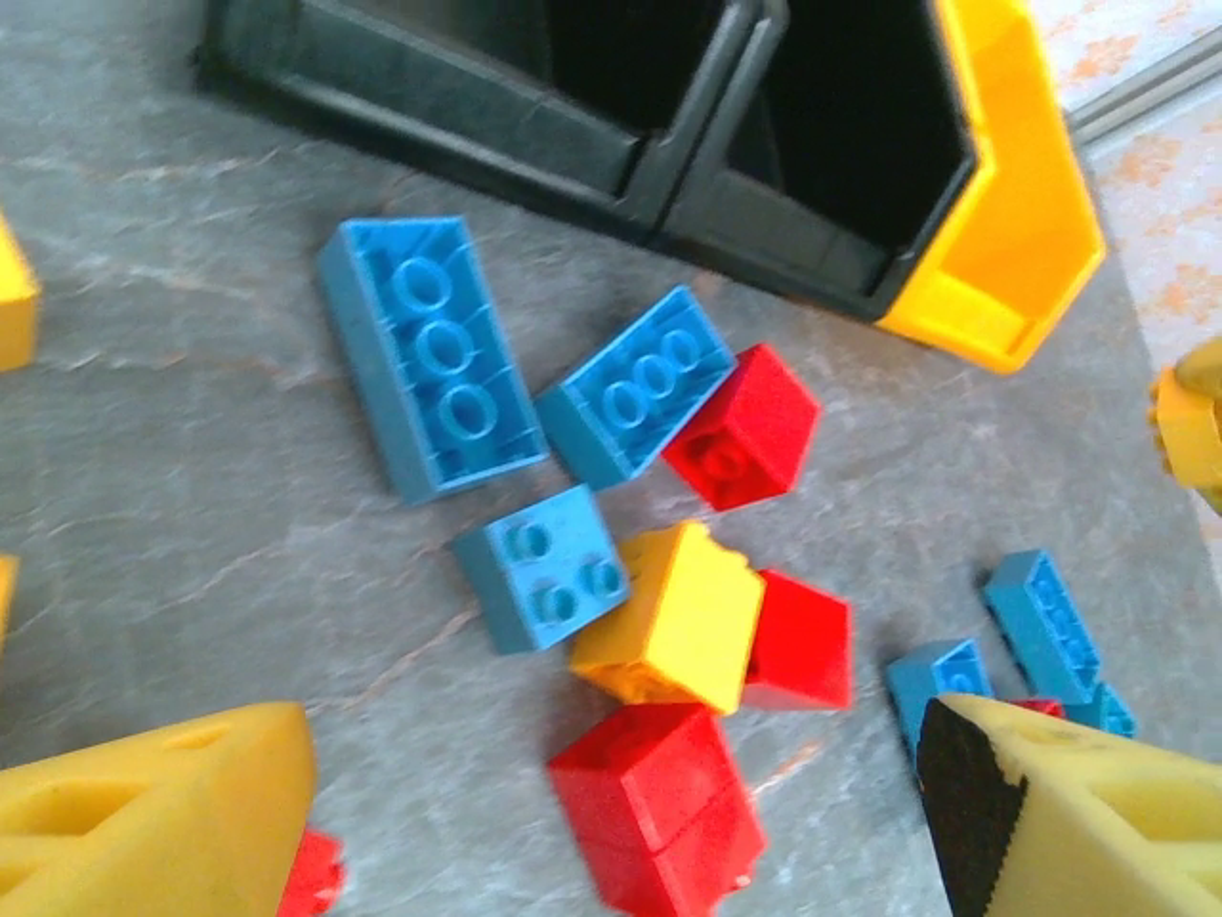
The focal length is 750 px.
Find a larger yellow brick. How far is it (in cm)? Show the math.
Pixel: (673, 644)
Endpoints: (650, 701), (690, 522)
Span in the image = sqrt((690 - 650)^2 + (701 - 522)^2) = 183 px
Real span ≈ 4.7 cm
Distance = focal length * real span / span in the image = 750 * 4.7 / 183 = 19.3 cm
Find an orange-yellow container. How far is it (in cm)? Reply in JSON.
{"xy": [1020, 247], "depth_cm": 36.5}
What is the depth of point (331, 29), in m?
0.153
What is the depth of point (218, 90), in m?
0.156
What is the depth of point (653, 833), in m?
0.164
